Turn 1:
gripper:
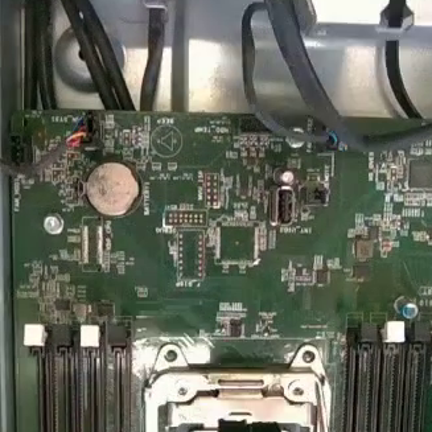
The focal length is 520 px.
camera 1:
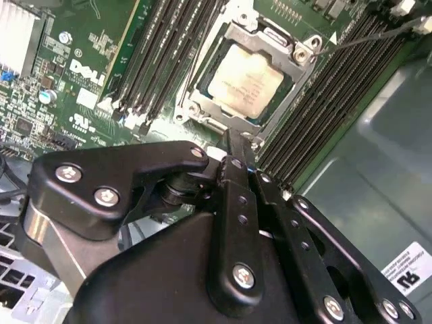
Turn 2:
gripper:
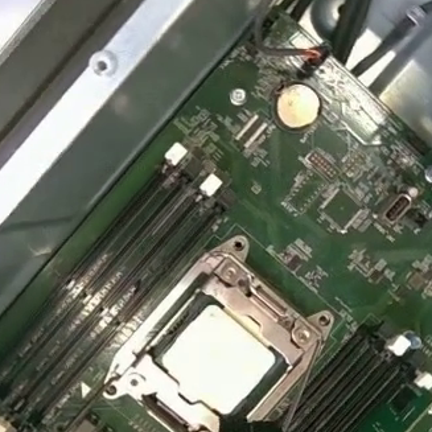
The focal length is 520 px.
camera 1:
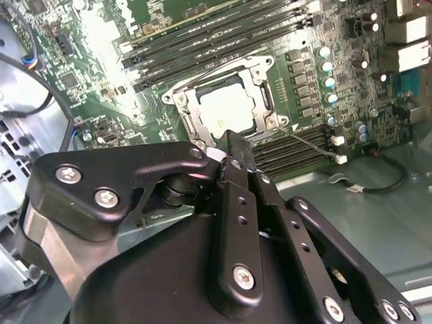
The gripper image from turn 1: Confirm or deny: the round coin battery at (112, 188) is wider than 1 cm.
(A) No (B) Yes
B
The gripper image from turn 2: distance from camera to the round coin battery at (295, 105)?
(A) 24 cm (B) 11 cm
A
